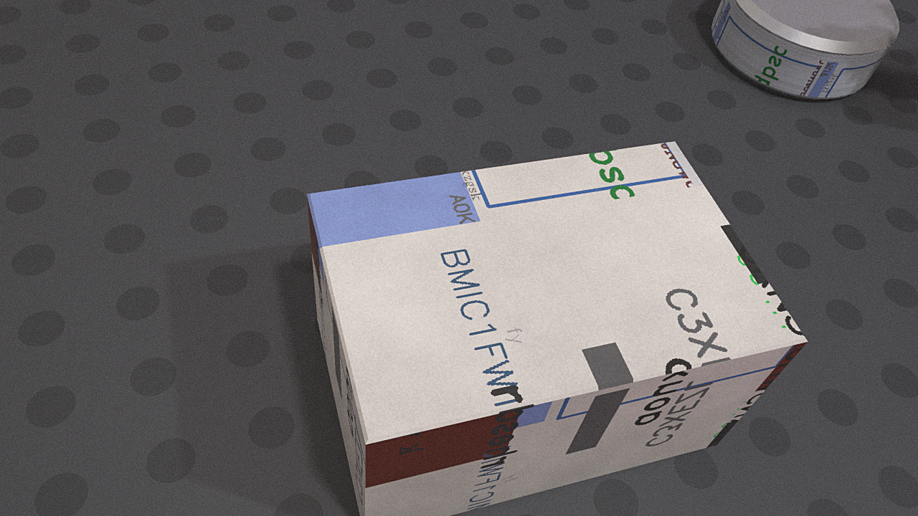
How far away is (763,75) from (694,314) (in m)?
0.219

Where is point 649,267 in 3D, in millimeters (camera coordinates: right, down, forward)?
(53, 3, 208)

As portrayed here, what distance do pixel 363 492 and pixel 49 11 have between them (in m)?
0.298

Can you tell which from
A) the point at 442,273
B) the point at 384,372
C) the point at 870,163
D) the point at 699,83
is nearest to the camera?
the point at 384,372

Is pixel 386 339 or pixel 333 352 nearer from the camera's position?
pixel 386 339

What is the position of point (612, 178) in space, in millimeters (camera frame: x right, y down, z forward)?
(47, -25, 229)

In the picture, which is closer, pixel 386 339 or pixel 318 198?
pixel 386 339

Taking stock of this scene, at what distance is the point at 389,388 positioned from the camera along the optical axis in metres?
0.177

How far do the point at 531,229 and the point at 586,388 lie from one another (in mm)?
51

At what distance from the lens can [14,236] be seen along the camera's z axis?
27.5 centimetres

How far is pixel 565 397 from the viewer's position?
18.1 centimetres

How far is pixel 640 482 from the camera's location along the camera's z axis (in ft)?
0.788

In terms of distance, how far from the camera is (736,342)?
0.196 metres

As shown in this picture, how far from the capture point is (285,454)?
0.234 metres

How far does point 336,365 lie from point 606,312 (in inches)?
3.05

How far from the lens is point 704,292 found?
0.205 meters

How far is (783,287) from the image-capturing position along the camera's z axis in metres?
0.297
